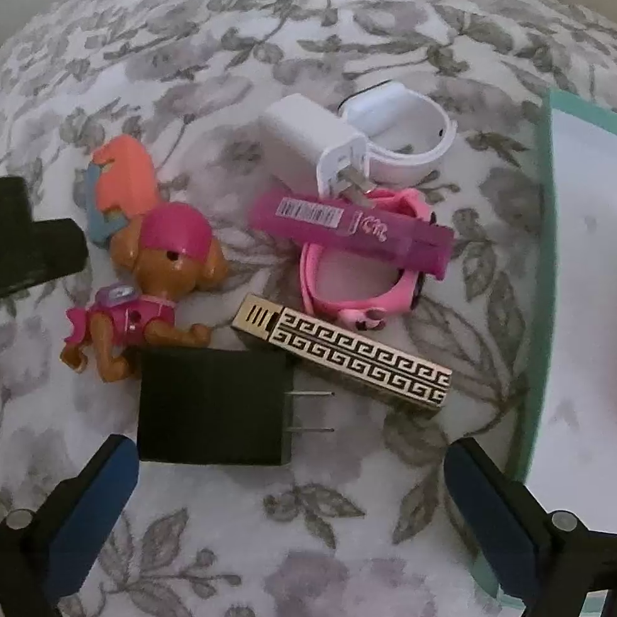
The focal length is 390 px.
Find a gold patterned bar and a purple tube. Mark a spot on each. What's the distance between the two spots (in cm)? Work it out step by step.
Gold patterned bar: pixel (344, 358), depth ≈ 13.0 cm
Purple tube: pixel (350, 219), depth ≈ 13.7 cm
Offset across the image ≈ 5.0 cm
Depth offset = 13.7 - 13.0 = 0.7 cm
Distance = √(offset across the image² + depth offset²) = √(5.0² + 0.7²) = 5.0 cm
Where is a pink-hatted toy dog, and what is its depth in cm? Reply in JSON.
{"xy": [150, 286], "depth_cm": 14.8}
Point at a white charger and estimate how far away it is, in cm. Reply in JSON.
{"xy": [313, 141], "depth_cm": 13.4}
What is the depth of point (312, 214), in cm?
14.3
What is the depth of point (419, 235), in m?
0.13
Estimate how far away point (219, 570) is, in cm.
13.0
